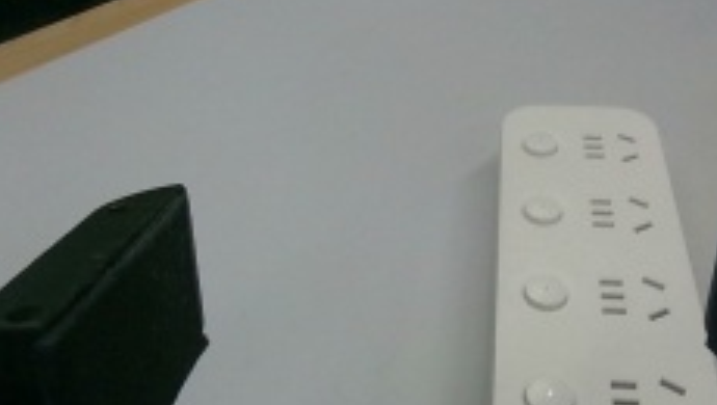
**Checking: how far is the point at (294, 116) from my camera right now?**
~0.386 m.

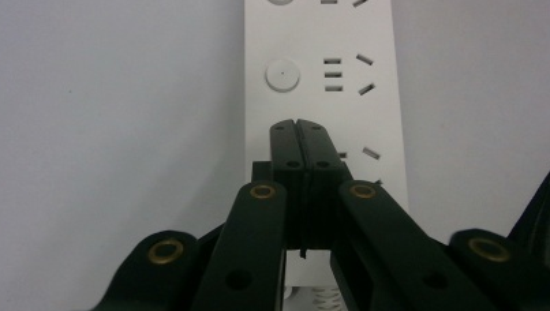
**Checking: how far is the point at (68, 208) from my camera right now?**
~0.153 m.

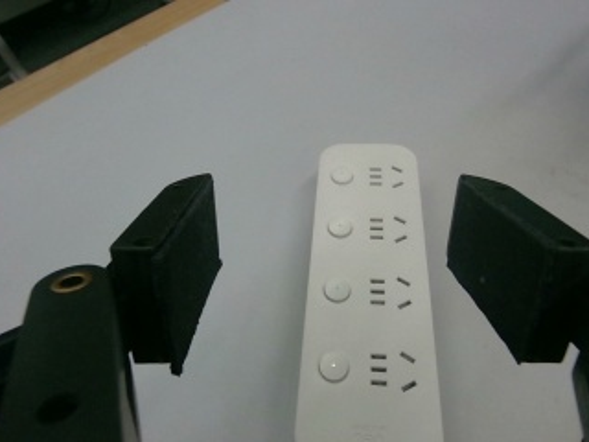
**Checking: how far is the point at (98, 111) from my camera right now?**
~0.396 m.

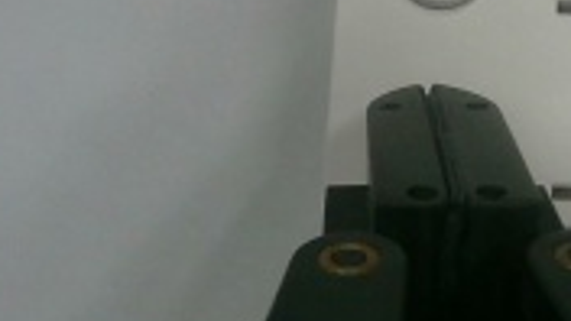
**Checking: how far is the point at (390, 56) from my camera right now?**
~0.112 m.

